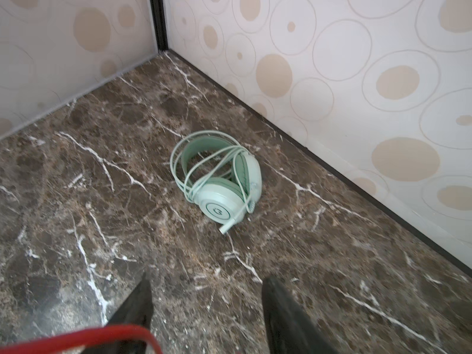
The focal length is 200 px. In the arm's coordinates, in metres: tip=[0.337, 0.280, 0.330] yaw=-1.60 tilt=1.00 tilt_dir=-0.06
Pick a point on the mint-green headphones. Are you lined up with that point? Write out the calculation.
Mint-green headphones: pixel (220, 185)
Going straight down, the gripper lands at: (197, 295)
Offset right in the picture: about 0.037 m
Offset up in the picture: about 0.160 m
Picture right, in the arm's axes = (cos(yaw), sin(yaw)) = (cos(-1.60), sin(-1.60)) = (-0.029, -1.000)
Picture up, in the arm's axes = (-sin(yaw), cos(yaw)) = (1.000, -0.029)
Move = offset right * picture right + offset up * picture up = 0.037 * (-0.029, -1.000) + 0.160 * (1.000, -0.029) = (0.159, -0.042) m
New position = tip + move = (0.337, 0.280) + (0.159, -0.042) = (0.496, 0.238) m
Distance to move = sqrt(0.159^2 + (-0.042)^2) = 0.164 m
Lined up (within 0.02 m)? 0.164 >= 0.02, so no
